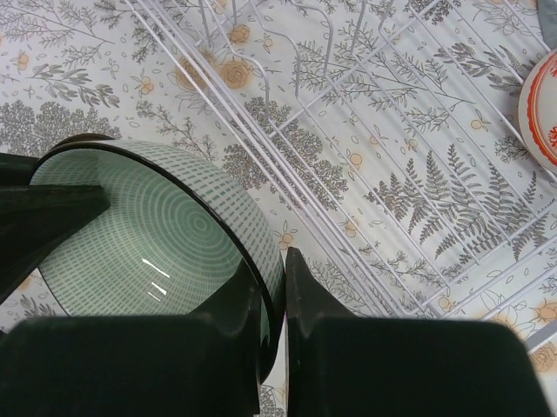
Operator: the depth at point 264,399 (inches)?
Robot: approx. 12.6 in
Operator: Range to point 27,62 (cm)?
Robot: approx. 35.8 cm
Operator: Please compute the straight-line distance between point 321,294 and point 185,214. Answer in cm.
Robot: approx. 8.6 cm
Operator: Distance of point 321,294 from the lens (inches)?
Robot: approx. 3.6 in
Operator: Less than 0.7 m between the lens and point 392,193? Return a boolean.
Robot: true
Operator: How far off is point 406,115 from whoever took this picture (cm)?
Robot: approx. 30.5 cm
